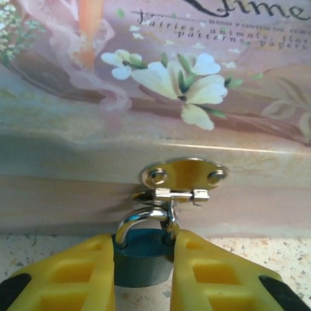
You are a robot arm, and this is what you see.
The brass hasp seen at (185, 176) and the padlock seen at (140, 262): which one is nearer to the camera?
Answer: brass hasp
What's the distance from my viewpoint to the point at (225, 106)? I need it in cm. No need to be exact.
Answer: 7
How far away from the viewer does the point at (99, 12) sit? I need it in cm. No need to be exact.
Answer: 8
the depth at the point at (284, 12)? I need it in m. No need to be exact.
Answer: 0.11
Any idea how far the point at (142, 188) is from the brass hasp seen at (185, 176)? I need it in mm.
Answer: 17
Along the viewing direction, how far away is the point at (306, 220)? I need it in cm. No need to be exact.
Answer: 12
